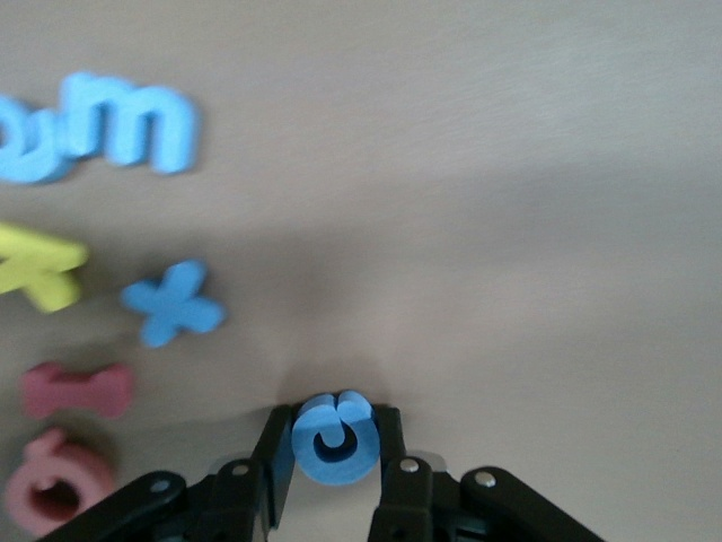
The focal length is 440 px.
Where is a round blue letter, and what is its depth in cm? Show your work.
Pixel: (332, 438)
Edges: (329, 394), (341, 485)
Size in the image = sqrt((341 - 329)**2 + (485 - 394)**2) = 92 px
Physical size ~ 2.9 cm
Depth = focal length * physical size / size in the image = 440 * 2.9 / 92 = 13.9 cm
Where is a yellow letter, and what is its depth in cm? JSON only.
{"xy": [35, 271], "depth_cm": 13.7}
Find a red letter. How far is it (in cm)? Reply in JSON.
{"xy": [77, 390], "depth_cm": 14.4}
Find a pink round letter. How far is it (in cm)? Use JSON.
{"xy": [51, 491], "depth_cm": 15.5}
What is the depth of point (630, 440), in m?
0.163
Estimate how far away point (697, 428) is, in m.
0.163
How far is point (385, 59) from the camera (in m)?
0.137
